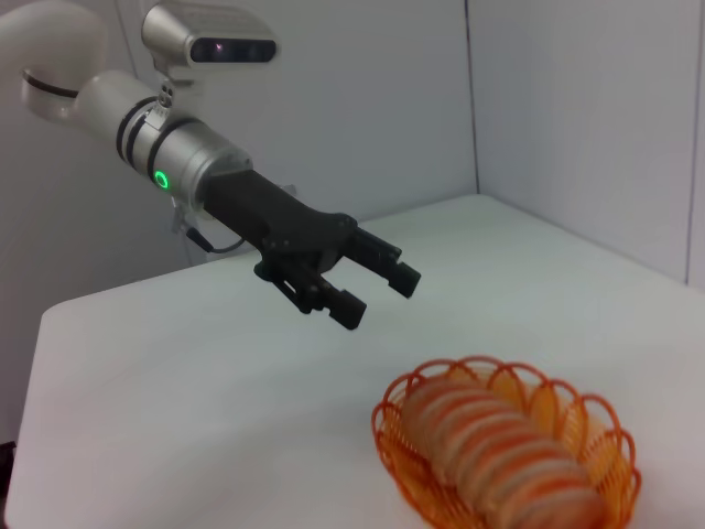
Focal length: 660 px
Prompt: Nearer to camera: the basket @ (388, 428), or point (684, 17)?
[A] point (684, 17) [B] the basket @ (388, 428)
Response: [B] the basket @ (388, 428)

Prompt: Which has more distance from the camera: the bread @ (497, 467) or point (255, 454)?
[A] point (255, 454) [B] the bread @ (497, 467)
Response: [A] point (255, 454)

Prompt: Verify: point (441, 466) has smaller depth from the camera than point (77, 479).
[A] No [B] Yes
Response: [B] Yes

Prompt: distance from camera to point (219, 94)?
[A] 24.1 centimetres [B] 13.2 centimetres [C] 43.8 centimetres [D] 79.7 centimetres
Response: [D] 79.7 centimetres

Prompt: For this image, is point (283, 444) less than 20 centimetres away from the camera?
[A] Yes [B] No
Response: [B] No

